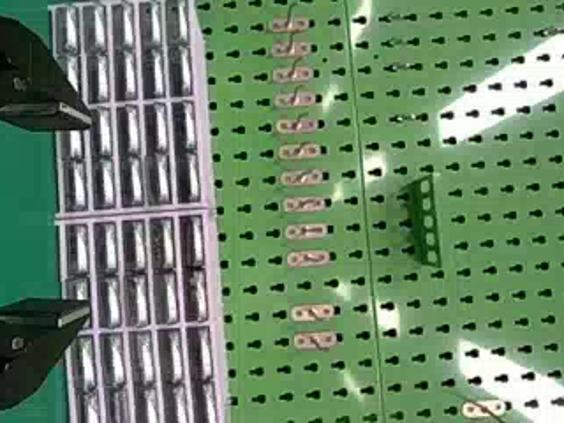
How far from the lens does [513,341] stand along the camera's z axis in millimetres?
725

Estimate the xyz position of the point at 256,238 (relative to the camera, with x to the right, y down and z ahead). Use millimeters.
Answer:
(-48, 51, 704)

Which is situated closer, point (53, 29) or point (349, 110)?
point (53, 29)

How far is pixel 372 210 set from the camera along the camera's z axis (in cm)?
72.4

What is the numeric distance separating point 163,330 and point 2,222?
251 millimetres

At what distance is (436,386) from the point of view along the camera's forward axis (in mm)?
709

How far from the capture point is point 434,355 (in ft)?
2.338

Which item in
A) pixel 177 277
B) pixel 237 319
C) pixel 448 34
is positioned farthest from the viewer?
pixel 448 34

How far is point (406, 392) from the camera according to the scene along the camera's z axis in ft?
2.309

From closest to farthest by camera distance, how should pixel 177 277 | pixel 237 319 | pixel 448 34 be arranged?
1. pixel 177 277
2. pixel 237 319
3. pixel 448 34

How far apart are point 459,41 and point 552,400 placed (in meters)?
0.693

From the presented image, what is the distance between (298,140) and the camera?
72.2 cm

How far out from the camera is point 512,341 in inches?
28.54

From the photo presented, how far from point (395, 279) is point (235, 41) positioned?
0.542 m

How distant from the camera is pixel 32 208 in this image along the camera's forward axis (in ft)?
1.568

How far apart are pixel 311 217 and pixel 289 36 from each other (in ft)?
1.154

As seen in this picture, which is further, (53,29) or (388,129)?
(388,129)

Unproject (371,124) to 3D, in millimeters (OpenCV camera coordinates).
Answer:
(168, -167, 743)

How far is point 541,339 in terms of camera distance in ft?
2.392

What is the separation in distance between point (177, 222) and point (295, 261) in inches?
9.88

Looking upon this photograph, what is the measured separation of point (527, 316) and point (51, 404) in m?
0.804

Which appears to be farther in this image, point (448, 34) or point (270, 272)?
point (448, 34)

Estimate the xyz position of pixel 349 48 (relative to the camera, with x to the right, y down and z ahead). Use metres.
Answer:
(0.129, -0.313, 0.742)
